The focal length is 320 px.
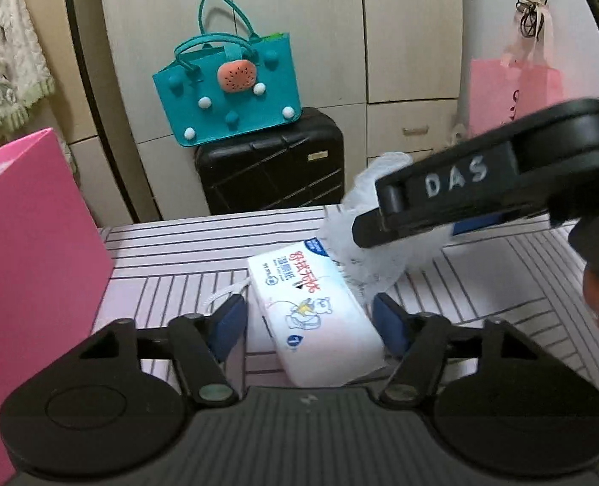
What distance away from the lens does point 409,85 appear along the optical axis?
0.854 meters

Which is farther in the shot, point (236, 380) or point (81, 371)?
point (236, 380)

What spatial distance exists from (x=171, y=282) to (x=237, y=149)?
0.535 metres

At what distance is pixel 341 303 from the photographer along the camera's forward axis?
5.68 inches

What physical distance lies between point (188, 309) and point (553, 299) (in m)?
0.225

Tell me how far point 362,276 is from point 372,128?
0.883 m

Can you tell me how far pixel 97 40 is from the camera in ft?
2.413

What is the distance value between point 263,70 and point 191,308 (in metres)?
0.579

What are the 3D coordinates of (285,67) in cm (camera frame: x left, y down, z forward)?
(3.2, -37.1, 60.2)

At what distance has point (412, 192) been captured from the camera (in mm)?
92

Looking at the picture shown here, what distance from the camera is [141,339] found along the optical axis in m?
0.088

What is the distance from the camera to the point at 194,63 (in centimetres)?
55.2

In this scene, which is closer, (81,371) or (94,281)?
(81,371)

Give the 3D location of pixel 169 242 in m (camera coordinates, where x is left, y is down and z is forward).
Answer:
(0.096, 0.001, 0.223)

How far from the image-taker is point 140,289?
18.9 cm

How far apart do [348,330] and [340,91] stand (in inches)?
33.73

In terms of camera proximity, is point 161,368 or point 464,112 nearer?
point 161,368

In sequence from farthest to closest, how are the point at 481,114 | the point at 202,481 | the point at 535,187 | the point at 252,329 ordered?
the point at 481,114
the point at 252,329
the point at 535,187
the point at 202,481

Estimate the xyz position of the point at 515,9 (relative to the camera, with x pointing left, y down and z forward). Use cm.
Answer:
(-56.5, -60.2, 51.0)

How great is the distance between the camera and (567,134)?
0.166 feet

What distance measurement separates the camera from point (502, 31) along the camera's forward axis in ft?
1.945

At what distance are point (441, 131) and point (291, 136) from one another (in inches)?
23.94

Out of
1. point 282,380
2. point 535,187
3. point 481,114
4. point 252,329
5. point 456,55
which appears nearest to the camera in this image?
point 535,187
